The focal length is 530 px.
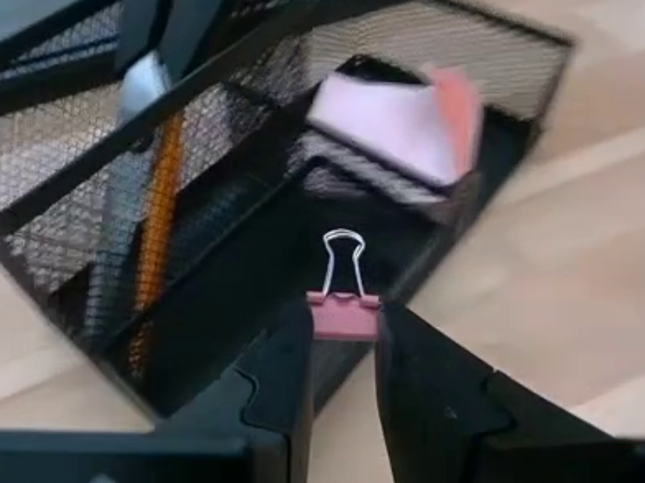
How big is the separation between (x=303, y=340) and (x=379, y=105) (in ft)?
0.61

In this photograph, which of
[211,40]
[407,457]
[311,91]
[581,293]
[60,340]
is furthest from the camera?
[311,91]

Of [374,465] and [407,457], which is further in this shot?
[374,465]

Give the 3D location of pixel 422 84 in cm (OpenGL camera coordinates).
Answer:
(4.8, 7.7, -26.6)

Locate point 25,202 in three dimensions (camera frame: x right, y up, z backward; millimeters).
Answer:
(-60, 8, -102)

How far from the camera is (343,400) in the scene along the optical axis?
0.18 meters

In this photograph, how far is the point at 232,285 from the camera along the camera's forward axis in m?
0.18

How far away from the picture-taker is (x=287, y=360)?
2.98 inches

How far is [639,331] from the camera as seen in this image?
201 millimetres

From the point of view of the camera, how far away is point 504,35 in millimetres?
231

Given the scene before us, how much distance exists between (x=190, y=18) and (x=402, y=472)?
12.4cm

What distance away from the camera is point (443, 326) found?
0.656ft

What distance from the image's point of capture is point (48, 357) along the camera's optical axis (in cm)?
18.5

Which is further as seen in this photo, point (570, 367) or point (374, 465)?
point (570, 367)

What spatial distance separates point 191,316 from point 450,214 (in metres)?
0.09

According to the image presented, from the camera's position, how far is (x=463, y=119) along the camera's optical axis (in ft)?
0.78

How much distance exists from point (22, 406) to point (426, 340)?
0.15m
